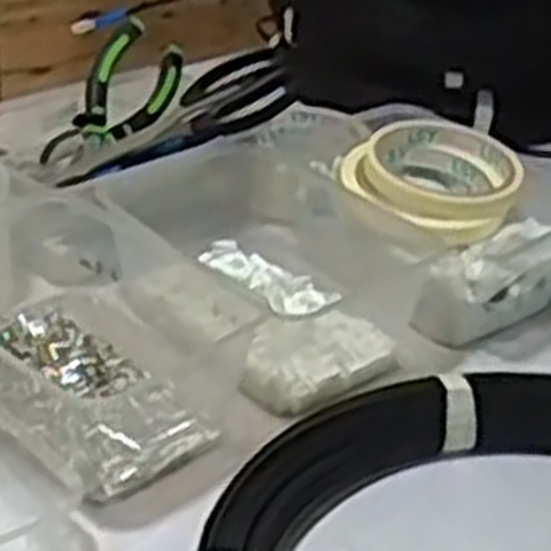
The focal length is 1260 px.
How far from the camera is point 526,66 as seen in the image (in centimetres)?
91.2

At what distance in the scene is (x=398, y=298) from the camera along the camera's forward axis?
70.3 centimetres

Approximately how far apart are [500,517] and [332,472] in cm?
8.2

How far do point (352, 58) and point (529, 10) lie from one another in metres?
0.130

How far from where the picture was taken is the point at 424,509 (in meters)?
0.574

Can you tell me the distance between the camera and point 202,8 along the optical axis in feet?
3.965

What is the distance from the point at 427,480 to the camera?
59.6 centimetres

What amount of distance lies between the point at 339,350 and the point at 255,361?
5.4cm

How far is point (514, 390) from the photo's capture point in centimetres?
62.9

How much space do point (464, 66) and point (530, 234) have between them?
0.238 metres

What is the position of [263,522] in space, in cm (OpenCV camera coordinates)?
(-0.5, 10.3, 52.5)

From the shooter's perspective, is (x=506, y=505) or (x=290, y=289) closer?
(x=506, y=505)

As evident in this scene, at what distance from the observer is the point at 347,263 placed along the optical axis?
2.438 feet

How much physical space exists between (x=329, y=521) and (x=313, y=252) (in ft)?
0.764

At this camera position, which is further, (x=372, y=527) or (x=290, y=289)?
(x=290, y=289)

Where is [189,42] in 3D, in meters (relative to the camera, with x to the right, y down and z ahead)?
(-0.083, -0.223, 1.214)

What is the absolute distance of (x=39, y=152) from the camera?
2.605ft

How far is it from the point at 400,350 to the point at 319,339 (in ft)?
0.166

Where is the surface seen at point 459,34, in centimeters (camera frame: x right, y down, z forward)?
(13.2, -17.2, 90.6)

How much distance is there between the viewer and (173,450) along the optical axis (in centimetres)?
59.5
